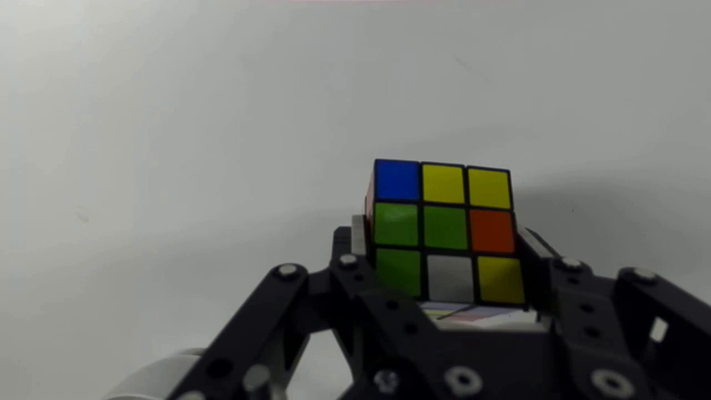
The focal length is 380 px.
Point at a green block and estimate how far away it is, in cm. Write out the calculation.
Position in the image: (445, 220)
Opposite edges: (424, 228), (466, 228)
Span in the image = 466 − 424 = 42 px
True span ≈ 1.7 cm
Distance from the camera = focal length × true span ÷ span in the image = 380 × 1.7 ÷ 42 = 15.4 cm
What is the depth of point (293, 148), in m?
0.267
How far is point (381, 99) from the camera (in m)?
0.241
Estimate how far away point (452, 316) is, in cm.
15.0
